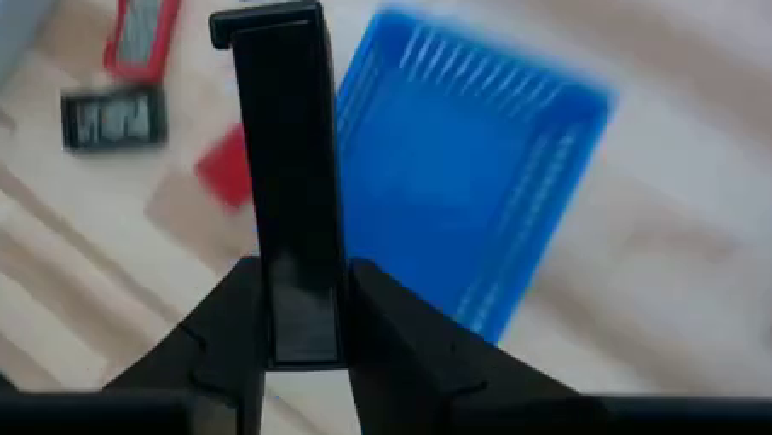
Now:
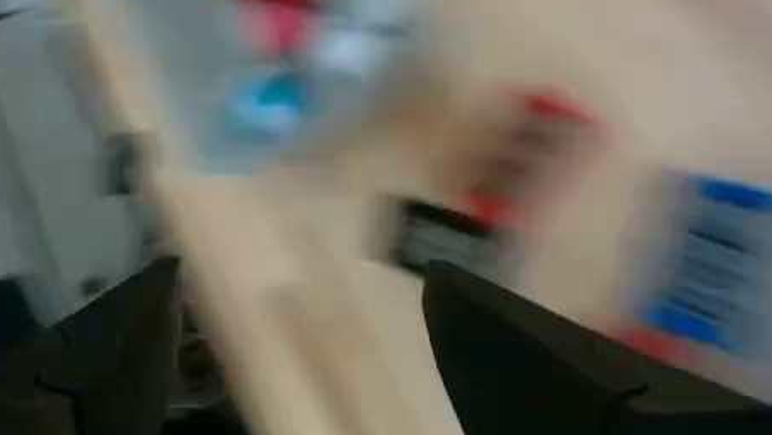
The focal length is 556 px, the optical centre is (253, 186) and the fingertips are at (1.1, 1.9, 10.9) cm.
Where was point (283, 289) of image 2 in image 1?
[1, 228]
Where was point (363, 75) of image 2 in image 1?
out of view
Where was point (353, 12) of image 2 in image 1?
out of view
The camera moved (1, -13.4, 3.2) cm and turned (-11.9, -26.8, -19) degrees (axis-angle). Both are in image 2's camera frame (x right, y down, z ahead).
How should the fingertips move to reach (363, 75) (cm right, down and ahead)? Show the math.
Match in image 1: out of view, so can't triangulate
Depth ≈ 29.6 cm
Right of the camera = (x − centre x) × depth / focal length = (363 − 253) × 29.6 / 556 = 5.9 cm
Down from the camera = (y − centre y) × depth / focal length = (75 − 186) × 29.6 / 556 = -5.9 cm
From the fingertips = (right, down, depth) − fingertips = (5.9, -5.9, 29.6) − (1.1, 1.9, 10.9) = (4.8, -7.8, 18.7) cm
Is that point where the fingertips would close? no
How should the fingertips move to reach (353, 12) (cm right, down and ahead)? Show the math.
Match in image 1: out of view, so can't triangulate
Depth ≈ 30.3 cm
Right of the camera = (x − centre x) × depth / focal length = (353 − 253) × 30.3 / 556 = 5.4 cm
Down from the camera = (y − centre y) × depth / focal length = (12 − 186) × 30.3 / 556 = -9.5 cm
From the fingertips = (right, down, depth) − fingertips = (5.4, -9.5, 30.3) − (1.1, 1.9, 10.9) = (4.3, -11.4, 19.4) cm
Is that point where the fingertips would close? no
